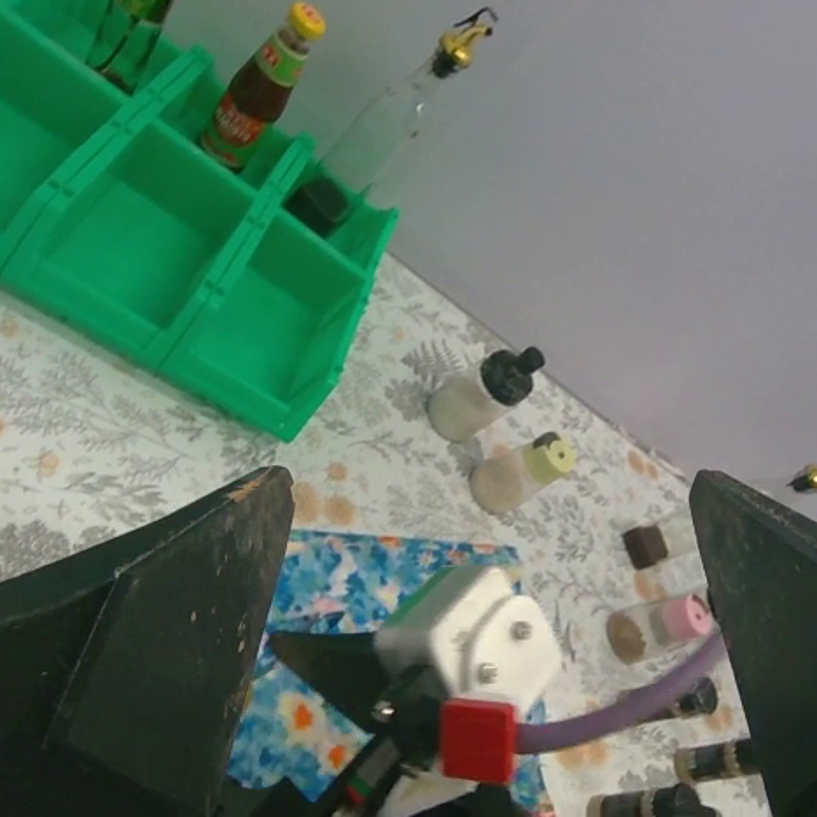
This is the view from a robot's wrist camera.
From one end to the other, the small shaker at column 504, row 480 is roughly 12.0 cm.
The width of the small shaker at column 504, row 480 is 5.0 cm.
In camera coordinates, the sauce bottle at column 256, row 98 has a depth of 63.9 cm.
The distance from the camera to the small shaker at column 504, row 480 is 73.0 cm.
